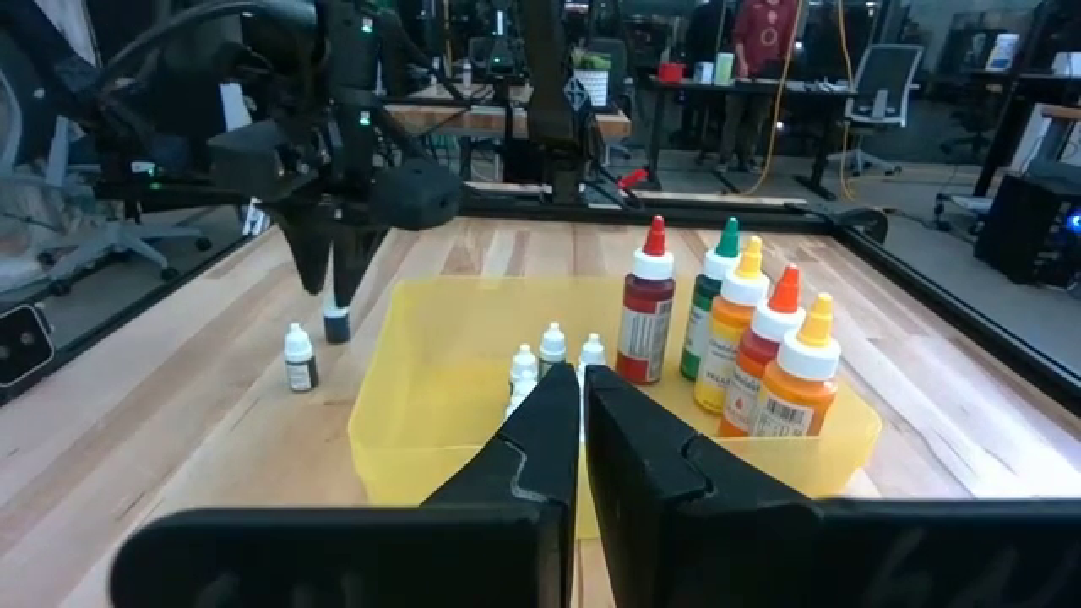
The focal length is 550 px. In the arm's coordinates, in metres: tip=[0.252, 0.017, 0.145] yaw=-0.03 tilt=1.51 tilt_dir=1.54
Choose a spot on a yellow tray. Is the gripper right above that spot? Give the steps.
Yellow tray: pixel (426, 419)
Where the gripper would land: below the picture
Offset right in the picture ≈ -0.081 m
Offset up in the picture ≈ 0.201 m
Picture right, in the arm's axes = (cos(yaw), sin(yaw)) = (cos(-0.03), sin(-0.03)) = (1.000, -0.030)
Picture up, in the arm's axes = (-sin(yaw), cos(yaw)) = (0.030, 1.000)
Move = offset right × picture right + offset up × picture up = -0.081 × (1.000, -0.030) + 0.201 × (0.030, 1.000) = (-0.075, 0.203) m
Goal = tip + move = (0.252, 0.017) + (-0.075, 0.203) = (0.177, 0.220) m
Length of the move = √((-0.075)² + 0.203²) = 0.216 m
Lined up (within 0.02 m)? 0.216 ≥ 0.02, so no
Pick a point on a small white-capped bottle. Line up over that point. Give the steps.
Small white-capped bottle: pixel (301, 372)
Where the gripper would land: below the picture
Offset right in the picture ≈ -0.169 m
Offset up in the picture ≈ 0.226 m
Picture right, in the arm's axes = (cos(yaw), sin(yaw)) = (cos(-0.03), sin(-0.03)) = (1.000, -0.030)
Picture up, in the arm's axes = (-sin(yaw), cos(yaw)) = (0.030, 1.000)
Move = offset right × picture right + offset up × picture up = -0.169 × (1.000, -0.030) + 0.226 × (0.030, 1.000) = (-0.162, 0.231) m
Goal = tip + move = (0.252, 0.017) + (-0.162, 0.231) = (0.090, 0.248) m
Length of the move = √((-0.162)² + 0.231²) = 0.282 m
Lined up before moving (within 0.02 m)? 0.282 ≥ 0.02, so no
